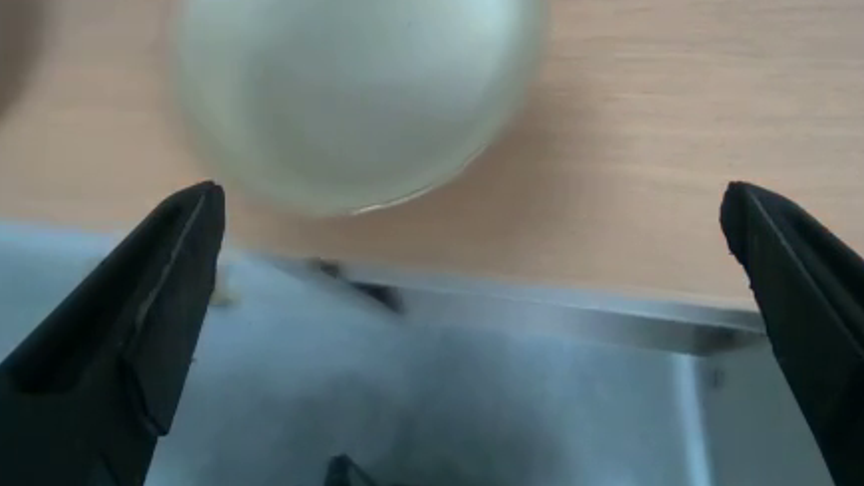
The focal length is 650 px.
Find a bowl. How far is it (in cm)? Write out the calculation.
Pixel: (359, 28)
Opposite edges: (176, 41), (540, 41)
Apparent span = 540 − 176 = 364 px
Real span ≈ 14.0 cm
Distance from the camera = focal length × real span ÷ apparent span = 650 × 14.0 ÷ 364 = 25.0 cm
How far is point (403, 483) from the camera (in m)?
0.940
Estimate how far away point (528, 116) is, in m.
0.214
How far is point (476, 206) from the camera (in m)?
0.208
